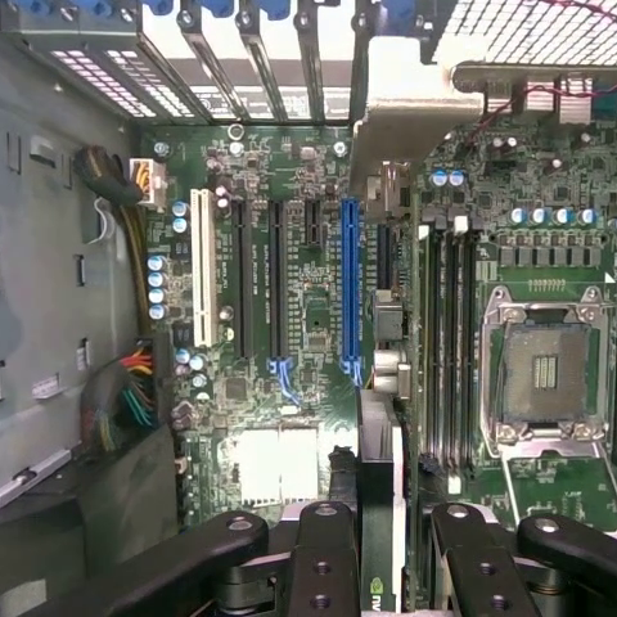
> How far back from the lens is the green motherboard, in centimeters?
Around 29.1 centimetres.
> Does a 3.2 centimetres opening suffice to grasp the open processor socket across its width? Yes or no?
No.
